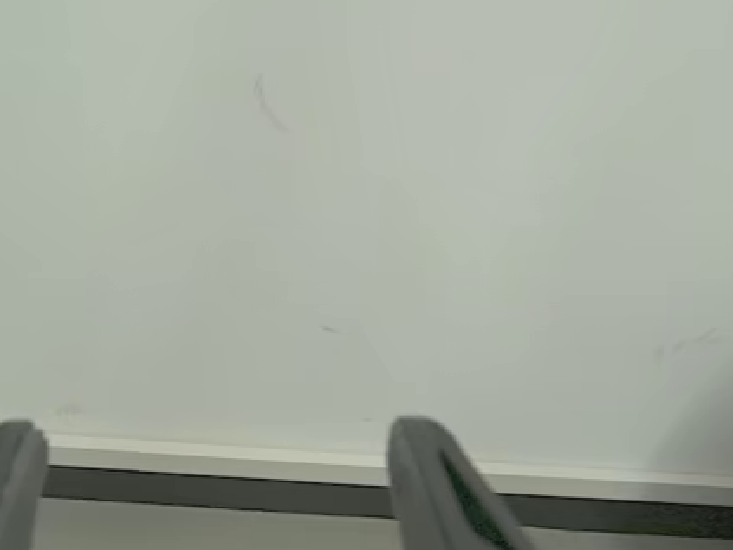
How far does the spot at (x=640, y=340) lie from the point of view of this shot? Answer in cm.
73.7 cm
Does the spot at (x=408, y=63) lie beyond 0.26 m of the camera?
Yes
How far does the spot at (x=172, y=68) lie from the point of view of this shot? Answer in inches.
22.2 in
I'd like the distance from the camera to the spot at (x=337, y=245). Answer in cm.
64.7 cm
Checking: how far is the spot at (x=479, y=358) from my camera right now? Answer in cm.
72.0 cm
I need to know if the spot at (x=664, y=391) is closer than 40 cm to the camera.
No
